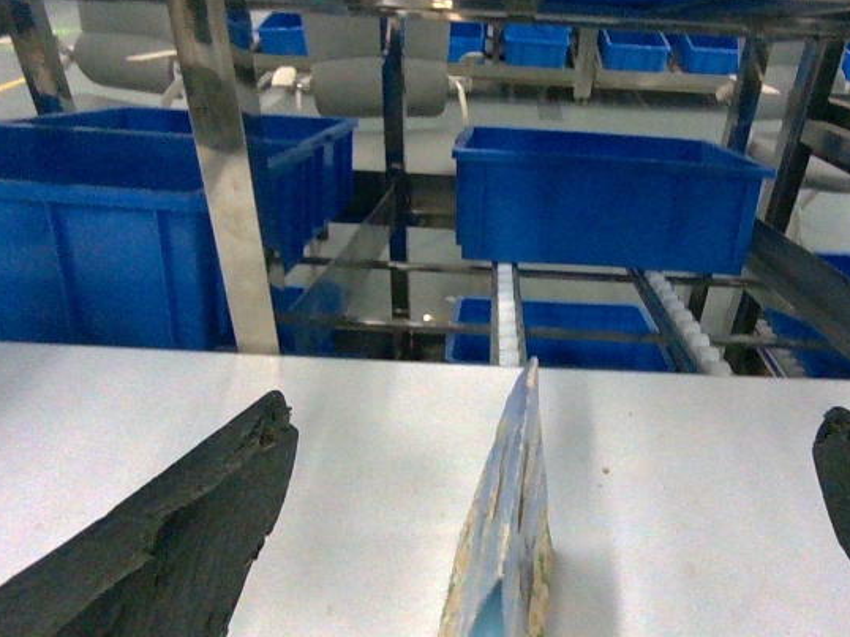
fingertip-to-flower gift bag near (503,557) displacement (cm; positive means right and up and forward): [-0.9, -13.3, 6.9]
